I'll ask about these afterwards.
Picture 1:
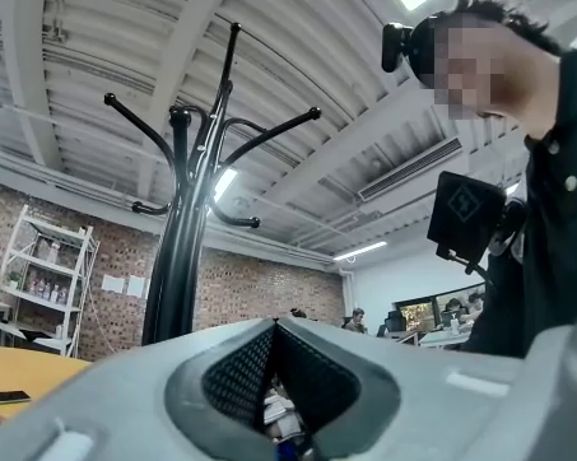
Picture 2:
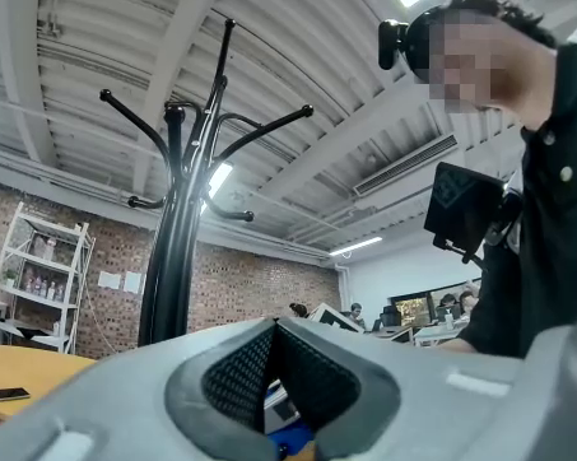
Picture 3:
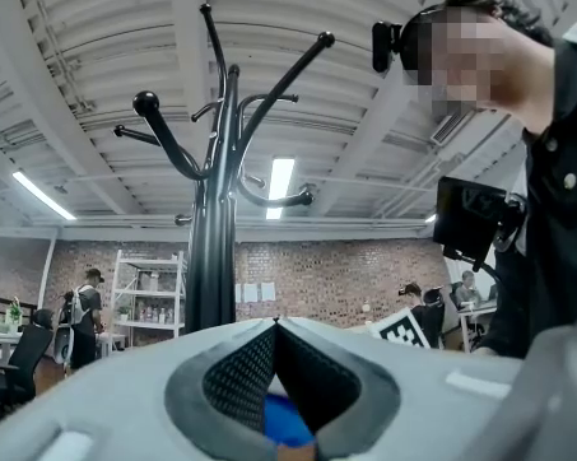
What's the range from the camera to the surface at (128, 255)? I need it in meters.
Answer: around 2.8 meters
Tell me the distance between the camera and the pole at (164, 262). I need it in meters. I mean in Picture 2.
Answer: around 0.2 meters
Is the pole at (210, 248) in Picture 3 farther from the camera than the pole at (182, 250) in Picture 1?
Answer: no
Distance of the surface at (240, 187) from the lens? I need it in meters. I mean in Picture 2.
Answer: around 2.5 meters
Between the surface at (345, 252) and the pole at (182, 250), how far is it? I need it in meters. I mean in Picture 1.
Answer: around 4.4 meters
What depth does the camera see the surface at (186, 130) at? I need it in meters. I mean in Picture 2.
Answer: around 1.9 meters
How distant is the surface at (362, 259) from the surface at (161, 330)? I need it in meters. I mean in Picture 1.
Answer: around 5.1 meters
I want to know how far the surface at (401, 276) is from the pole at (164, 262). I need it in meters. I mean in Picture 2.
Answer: around 5.1 meters
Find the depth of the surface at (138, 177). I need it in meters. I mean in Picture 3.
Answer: around 2.4 meters
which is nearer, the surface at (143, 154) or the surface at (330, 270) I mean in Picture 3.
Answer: the surface at (143, 154)
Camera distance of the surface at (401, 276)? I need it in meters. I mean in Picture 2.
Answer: around 4.2 meters
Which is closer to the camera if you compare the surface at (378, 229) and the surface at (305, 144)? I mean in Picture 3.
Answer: the surface at (305, 144)
